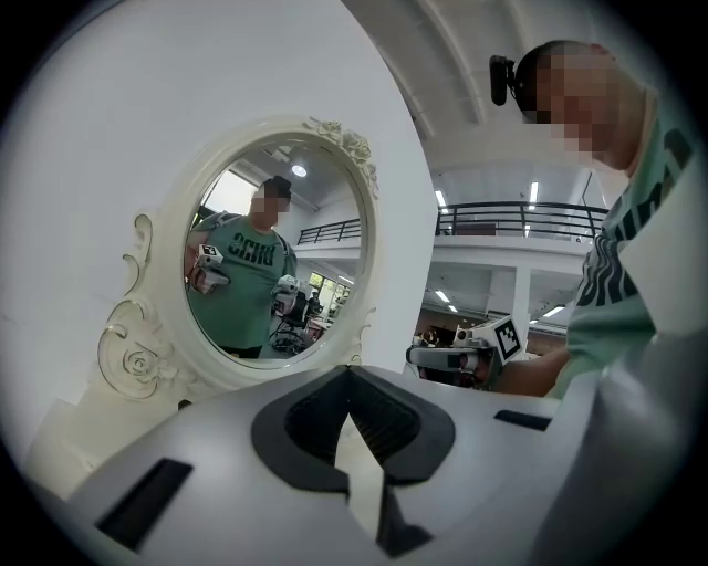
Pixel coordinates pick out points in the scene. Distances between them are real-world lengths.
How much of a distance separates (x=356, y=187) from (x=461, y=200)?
5.219 m

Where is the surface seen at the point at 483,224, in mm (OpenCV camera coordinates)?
(2476, -1104, 2586)

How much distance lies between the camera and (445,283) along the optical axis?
422.3 centimetres

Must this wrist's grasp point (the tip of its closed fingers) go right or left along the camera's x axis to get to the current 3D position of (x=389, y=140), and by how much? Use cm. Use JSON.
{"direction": "right", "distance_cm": 14.1}

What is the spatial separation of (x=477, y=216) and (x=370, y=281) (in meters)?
3.497

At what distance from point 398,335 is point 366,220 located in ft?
1.860

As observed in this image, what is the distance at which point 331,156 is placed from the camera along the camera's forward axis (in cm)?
39.7

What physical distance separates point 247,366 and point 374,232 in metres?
0.495

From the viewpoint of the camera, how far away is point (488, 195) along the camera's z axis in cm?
346.6

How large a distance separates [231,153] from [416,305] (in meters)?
1.018

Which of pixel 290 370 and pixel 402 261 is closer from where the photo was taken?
pixel 290 370

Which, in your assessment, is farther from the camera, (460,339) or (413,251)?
(413,251)

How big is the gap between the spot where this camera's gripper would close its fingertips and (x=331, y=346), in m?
0.367

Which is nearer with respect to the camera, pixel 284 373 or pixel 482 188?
pixel 284 373

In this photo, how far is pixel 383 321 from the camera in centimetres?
63.3

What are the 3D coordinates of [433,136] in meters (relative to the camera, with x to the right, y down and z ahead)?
(2.202, -4.032, 3.437)

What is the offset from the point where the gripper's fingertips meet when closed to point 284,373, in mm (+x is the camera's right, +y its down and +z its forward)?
(-167, 159, 241)

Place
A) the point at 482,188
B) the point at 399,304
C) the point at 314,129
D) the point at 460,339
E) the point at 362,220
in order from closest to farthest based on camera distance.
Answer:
the point at 460,339 < the point at 314,129 < the point at 362,220 < the point at 399,304 < the point at 482,188

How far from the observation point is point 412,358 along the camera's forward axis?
0.737ft

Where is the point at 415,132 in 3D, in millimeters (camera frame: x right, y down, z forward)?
(385, -931, 782)

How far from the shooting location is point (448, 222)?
9.825 ft

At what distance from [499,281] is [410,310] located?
322.4 centimetres

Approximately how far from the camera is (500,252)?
211.0cm

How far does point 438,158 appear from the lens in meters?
3.408

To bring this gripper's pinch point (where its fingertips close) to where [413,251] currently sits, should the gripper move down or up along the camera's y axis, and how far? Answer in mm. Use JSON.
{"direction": "up", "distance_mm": 212}

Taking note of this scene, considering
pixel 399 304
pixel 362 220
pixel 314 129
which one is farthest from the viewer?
pixel 399 304

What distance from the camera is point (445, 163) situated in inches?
130.57
